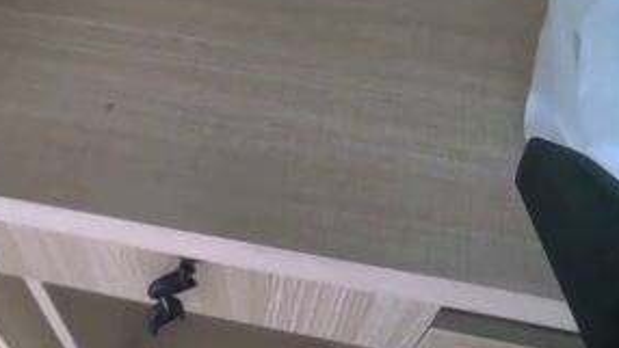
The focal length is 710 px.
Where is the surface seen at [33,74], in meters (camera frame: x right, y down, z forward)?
(-0.164, -0.060, 0.401)

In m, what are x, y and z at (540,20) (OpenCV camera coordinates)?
(0.138, -0.094, 0.472)

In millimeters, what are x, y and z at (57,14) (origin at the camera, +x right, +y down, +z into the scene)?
(-159, -101, 429)

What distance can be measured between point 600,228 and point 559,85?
0.259 m

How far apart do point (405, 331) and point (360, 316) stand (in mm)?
33

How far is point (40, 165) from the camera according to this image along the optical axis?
368mm

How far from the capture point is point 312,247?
0.364 metres

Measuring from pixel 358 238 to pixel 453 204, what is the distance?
0.184 ft

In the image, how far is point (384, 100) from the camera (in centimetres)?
42.3

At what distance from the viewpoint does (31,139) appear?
14.84 inches

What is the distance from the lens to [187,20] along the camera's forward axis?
1.441 ft

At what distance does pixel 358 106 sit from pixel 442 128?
4.8 cm

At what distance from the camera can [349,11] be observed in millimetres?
459

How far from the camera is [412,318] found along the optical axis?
44.4 cm

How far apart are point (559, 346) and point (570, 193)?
1.250 feet

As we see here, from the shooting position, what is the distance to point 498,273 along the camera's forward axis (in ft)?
1.212

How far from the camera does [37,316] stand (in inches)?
25.16
